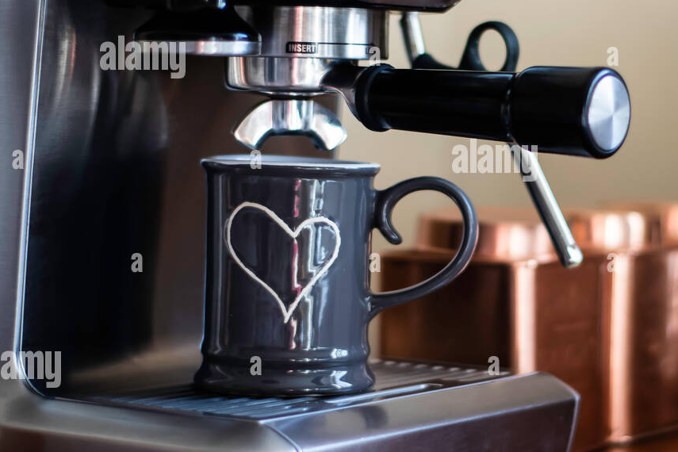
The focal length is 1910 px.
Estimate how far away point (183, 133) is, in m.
0.915
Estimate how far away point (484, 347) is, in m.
0.977
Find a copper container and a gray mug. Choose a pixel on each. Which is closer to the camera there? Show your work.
Copper container: pixel (504, 308), depth ≈ 97.0 cm
Gray mug: pixel (300, 271), depth ≈ 85.2 cm
Comparison: 85.2 < 97.0
Closer: gray mug
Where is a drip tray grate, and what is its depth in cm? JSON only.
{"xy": [289, 407], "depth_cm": 82.3}
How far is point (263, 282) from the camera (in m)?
0.851
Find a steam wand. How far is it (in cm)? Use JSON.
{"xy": [519, 153], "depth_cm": 87.8}
